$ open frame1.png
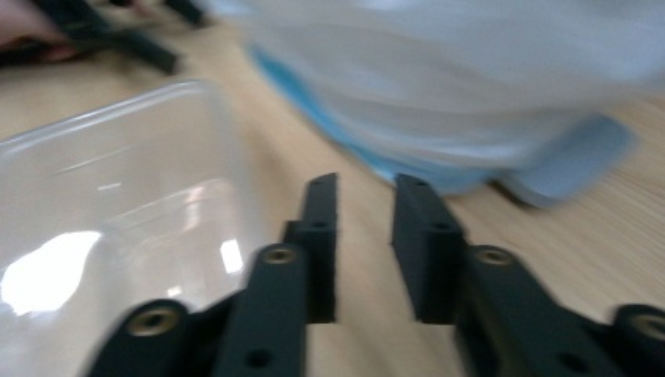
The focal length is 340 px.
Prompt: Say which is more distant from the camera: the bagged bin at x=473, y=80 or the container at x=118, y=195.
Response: The container.

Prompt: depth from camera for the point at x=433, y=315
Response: 8.0 cm.

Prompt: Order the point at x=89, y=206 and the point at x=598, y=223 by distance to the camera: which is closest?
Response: The point at x=598, y=223.

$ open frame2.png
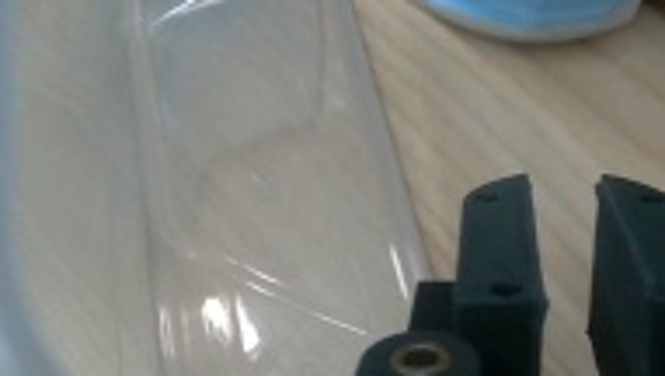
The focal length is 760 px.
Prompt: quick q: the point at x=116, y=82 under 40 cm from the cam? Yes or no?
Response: Yes.

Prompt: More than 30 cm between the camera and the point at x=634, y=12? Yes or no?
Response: No.

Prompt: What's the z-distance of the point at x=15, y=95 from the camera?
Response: 23.2 cm.

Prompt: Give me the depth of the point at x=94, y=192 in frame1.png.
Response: 22.2 cm.

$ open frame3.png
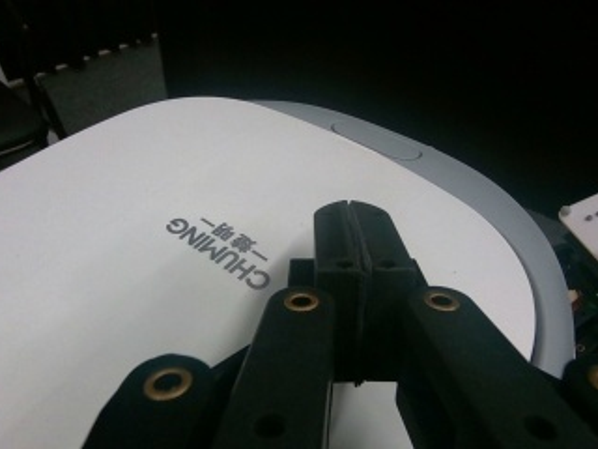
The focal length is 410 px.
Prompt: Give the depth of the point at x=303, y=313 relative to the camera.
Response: 7.0 cm.

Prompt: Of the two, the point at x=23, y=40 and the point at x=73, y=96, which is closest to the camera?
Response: The point at x=23, y=40.

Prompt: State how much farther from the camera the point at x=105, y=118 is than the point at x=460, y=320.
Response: 168.0 cm.

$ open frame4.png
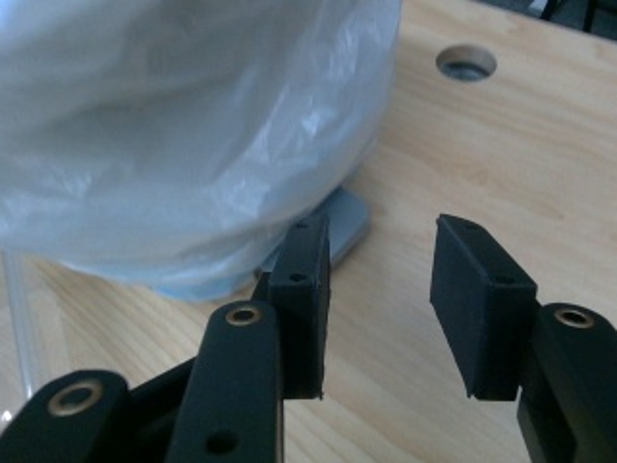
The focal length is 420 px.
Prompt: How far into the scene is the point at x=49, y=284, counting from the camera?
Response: 28.2 cm.

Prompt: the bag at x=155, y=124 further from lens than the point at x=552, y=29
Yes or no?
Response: No.

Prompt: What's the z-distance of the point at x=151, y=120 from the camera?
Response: 13.1 cm.

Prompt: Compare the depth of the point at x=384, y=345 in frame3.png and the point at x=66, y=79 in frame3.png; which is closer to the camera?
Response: The point at x=384, y=345 in frame3.png.

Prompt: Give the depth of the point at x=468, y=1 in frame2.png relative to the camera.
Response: 18.7 cm.

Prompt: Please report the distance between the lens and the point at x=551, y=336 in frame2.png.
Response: 16.3 cm.

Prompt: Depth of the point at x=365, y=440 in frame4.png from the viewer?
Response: 20.5 cm.

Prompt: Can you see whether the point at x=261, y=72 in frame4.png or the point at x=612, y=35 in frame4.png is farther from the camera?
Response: The point at x=612, y=35 in frame4.png.

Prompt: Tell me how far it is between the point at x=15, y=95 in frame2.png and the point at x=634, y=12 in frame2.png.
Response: 17.4 cm.

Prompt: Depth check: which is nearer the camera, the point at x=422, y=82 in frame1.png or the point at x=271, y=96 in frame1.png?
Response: The point at x=422, y=82 in frame1.png.

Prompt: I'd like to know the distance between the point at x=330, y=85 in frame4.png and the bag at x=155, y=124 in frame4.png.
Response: 6.5 cm.

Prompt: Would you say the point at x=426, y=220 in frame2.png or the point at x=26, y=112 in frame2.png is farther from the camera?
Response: The point at x=26, y=112 in frame2.png.

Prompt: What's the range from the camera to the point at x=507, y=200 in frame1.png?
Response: 19.1 cm.

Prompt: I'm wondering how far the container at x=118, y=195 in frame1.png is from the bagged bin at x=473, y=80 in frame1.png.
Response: 21.7 cm.

